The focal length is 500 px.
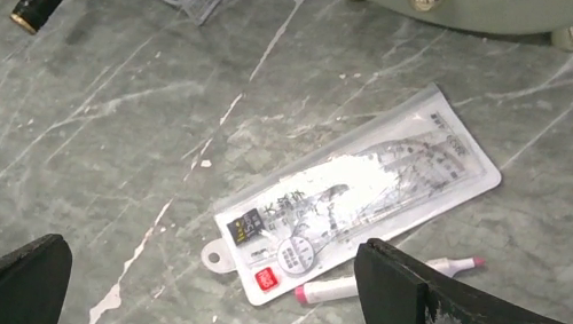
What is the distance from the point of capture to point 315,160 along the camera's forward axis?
356 millimetres

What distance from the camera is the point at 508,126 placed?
329 millimetres

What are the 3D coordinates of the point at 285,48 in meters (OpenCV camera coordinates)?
(-0.002, -0.091, 0.406)

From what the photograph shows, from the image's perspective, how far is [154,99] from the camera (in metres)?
0.426

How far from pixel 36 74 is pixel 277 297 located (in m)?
0.347

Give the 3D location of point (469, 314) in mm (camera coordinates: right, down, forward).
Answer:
(31, 26, 87)

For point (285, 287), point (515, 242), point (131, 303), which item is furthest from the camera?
point (131, 303)

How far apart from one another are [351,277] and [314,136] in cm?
10.7

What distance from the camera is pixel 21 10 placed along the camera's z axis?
441mm

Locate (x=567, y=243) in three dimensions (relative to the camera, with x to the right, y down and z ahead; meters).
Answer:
(0.155, 0.046, 0.292)

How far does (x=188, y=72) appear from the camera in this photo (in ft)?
1.399

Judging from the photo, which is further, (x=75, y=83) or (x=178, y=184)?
(x=75, y=83)

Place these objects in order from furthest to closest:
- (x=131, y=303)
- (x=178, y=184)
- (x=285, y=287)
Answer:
(x=178, y=184), (x=131, y=303), (x=285, y=287)

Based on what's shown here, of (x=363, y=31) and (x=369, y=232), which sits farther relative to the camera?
(x=363, y=31)

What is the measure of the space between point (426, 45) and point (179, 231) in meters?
0.224

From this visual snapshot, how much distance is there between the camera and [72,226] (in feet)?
1.295

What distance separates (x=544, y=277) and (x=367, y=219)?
10.2cm

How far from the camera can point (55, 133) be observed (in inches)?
17.47

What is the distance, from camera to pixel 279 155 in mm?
368

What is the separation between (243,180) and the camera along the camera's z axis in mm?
367

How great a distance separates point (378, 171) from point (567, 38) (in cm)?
13.8

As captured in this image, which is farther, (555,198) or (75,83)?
(75,83)

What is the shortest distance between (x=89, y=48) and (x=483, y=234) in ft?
1.267
